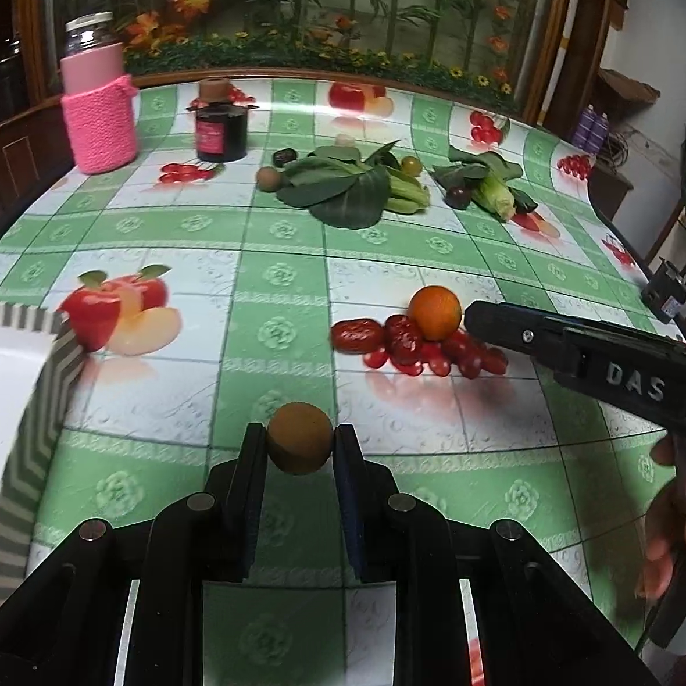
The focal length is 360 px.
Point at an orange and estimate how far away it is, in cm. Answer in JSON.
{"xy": [434, 313], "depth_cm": 19.1}
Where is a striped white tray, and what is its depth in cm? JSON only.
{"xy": [29, 430], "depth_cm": 11.8}
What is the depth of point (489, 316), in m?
0.146
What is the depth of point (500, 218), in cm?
32.9
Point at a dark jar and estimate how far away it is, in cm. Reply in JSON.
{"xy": [222, 130], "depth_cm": 30.9}
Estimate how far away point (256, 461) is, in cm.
9.9
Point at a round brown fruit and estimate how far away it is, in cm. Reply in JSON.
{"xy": [300, 445], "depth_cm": 11.2}
